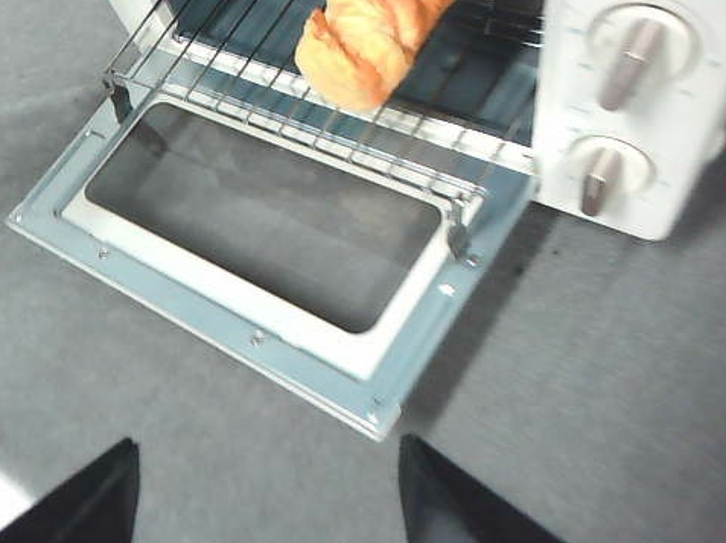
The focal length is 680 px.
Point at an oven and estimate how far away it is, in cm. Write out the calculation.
Location: (315, 236)
Edge pixels: (37, 185), (693, 185)
Size in pixels = 693 - 37 = 656 px
Actual size ≈ 38.2 cm
Distance from the camera = focal length × actual size / size in pixels = 680 × 38.2 / 656 = 39.6 cm
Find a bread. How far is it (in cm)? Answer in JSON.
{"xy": [359, 44], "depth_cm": 33.9}
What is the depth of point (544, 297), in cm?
37.7
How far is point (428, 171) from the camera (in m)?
0.389
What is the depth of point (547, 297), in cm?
37.7
